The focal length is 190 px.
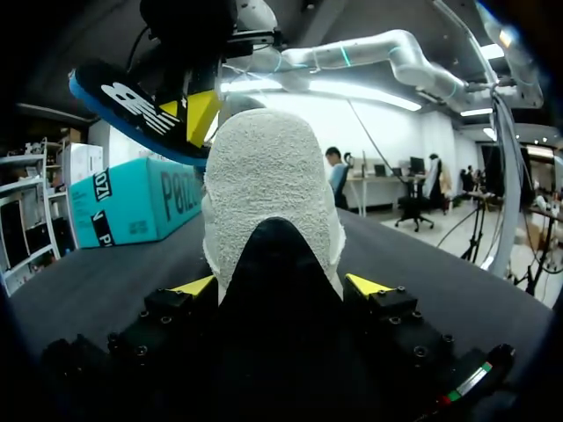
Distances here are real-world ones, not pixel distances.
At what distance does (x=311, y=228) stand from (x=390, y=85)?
4341 millimetres

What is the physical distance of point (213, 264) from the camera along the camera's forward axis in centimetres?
9.9

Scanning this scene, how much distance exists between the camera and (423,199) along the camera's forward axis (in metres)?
2.27

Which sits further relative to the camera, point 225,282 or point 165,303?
point 225,282

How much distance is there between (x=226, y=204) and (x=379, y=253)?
6.81 inches

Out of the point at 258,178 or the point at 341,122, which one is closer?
the point at 258,178

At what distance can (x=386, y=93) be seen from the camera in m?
2.70

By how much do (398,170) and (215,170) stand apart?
13.176ft

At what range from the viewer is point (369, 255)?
0.18m

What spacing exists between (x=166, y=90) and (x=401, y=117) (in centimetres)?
495.9

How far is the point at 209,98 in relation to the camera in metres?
0.10

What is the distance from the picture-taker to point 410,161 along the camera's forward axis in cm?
346.4

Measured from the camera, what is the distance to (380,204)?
11.721 ft

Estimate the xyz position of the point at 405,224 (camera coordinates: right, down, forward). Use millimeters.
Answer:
(1993, 142, 2510)

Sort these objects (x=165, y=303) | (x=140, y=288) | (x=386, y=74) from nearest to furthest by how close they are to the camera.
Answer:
(x=165, y=303), (x=140, y=288), (x=386, y=74)

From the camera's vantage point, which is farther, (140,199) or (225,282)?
(140,199)

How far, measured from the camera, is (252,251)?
0.08 metres

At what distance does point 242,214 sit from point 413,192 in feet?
12.54

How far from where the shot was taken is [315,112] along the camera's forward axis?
307.2 centimetres

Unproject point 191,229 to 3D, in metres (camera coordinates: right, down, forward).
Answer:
(-0.195, 0.028, 0.366)

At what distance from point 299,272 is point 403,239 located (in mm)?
203

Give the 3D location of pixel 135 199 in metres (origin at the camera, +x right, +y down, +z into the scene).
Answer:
(-0.268, -0.030, 0.260)

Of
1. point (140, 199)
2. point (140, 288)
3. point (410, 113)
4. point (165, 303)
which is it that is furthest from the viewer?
point (410, 113)
